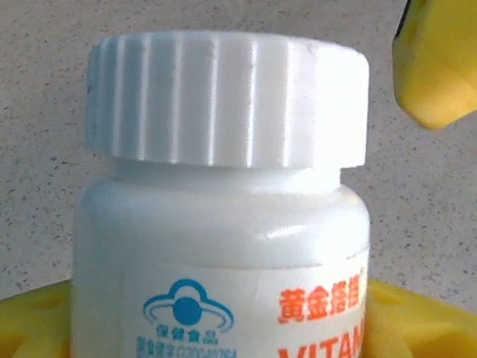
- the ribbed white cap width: 1.5 cm
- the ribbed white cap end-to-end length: 3.6 cm
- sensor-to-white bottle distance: 5.1 cm
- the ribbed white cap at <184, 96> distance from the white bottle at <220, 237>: 1.6 cm
